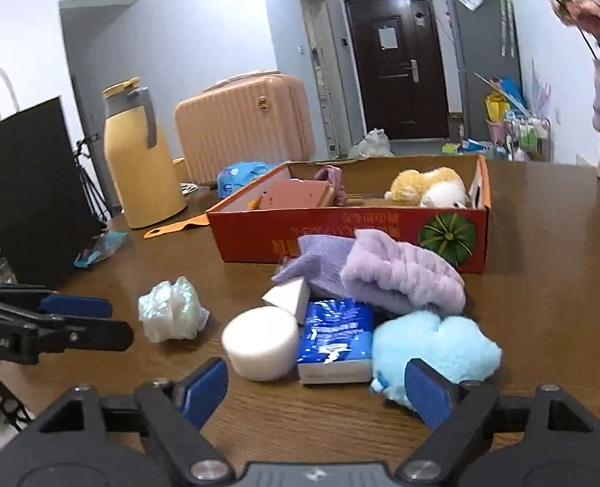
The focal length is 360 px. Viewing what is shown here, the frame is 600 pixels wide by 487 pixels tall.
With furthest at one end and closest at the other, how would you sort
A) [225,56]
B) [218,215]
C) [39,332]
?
1. [225,56]
2. [218,215]
3. [39,332]

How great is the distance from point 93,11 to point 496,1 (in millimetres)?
4030

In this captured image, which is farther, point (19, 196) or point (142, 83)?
point (142, 83)

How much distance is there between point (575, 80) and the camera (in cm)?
113.2

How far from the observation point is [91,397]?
7.4 centimetres

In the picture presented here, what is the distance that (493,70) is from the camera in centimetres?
248.2

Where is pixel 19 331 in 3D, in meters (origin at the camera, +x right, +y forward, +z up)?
(-0.142, 0.137, -0.039)

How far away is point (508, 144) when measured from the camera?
2.102 meters

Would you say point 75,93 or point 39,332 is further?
point 75,93

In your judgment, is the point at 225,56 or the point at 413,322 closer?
the point at 413,322

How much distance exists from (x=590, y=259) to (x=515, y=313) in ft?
0.493

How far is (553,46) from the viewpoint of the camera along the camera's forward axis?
4.432 ft

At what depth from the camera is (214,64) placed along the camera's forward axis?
2954 mm

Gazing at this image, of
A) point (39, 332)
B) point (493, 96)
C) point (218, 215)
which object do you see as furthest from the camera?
point (493, 96)

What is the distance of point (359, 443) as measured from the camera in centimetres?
19.5

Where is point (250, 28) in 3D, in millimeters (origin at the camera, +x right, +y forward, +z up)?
(-441, 2685, 1853)

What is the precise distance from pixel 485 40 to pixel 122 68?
3614mm

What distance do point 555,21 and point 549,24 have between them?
12.2 cm

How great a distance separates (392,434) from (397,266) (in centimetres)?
12.4

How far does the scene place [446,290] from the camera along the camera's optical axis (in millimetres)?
261

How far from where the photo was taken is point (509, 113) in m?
2.016

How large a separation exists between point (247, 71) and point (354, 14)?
240.6 centimetres

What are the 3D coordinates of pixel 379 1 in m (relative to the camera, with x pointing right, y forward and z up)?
(0.998, 3.976, 3.282)
